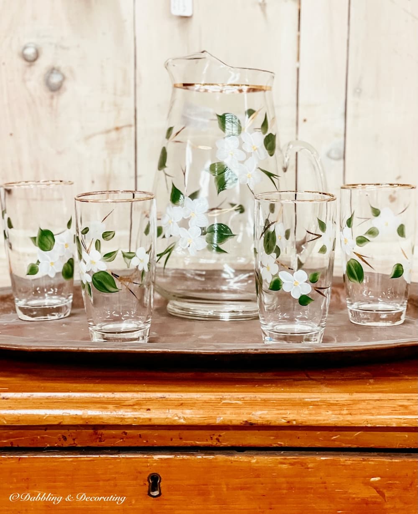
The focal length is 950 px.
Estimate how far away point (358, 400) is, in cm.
70.3
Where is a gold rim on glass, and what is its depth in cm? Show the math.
Position in the image: (294, 201)
Edge pixels: (254, 197), (335, 197)
Span in the image = 335 - 254 = 81 px
Real span ≈ 6.6 cm
Depth = focal length · real span / span in the image = 950 · 6.6 / 81 = 77.4 cm
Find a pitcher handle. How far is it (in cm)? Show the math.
Position in the image: (313, 158)
Edge pixels: (289, 143), (327, 191)
Span in the image = √((327 - 289)² + (191 - 143)²) = 61 px
Real span ≈ 5.6 cm
Depth = focal length · real span / span in the image = 950 · 5.6 / 61 = 87.2 cm
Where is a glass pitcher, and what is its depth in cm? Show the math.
Position in the image: (216, 185)
Edge pixels: (204, 318), (226, 66)
Span in the image = √((226 - 204)² + (318 - 66)²) = 253 px
Real span ≈ 22.5 cm
Depth = focal length · real span / span in the image = 950 · 22.5 / 253 = 84.5 cm
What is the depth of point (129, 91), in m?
1.040
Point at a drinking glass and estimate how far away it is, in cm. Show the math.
Position in the image: (117, 262)
Edge pixels: (114, 191), (120, 340)
Span in the image = √((120 - 114)² + (340 - 191)²) = 149 px
Real span ≈ 12.0 cm
Depth = focal length · real span / span in the image = 950 · 12.0 / 149 = 76.5 cm
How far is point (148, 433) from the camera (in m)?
0.704
